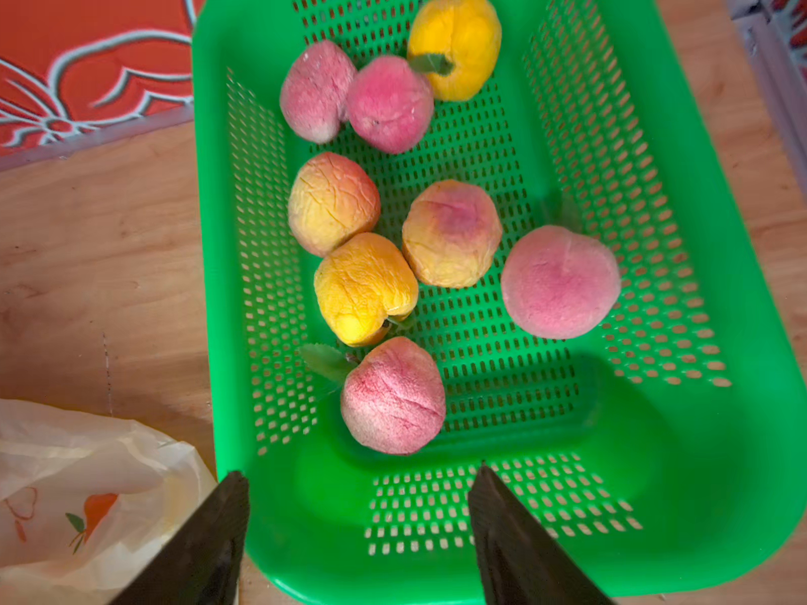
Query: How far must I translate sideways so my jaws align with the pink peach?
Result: Right by 1.8cm
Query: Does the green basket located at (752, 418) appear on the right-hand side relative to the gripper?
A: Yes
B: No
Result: A
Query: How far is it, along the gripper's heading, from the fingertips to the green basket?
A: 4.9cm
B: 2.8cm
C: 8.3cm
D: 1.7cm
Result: A
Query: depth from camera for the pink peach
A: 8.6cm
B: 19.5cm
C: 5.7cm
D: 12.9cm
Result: B
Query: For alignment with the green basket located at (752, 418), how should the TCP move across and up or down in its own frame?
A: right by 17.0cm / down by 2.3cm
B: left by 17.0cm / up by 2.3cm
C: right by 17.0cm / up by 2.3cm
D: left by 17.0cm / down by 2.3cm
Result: A
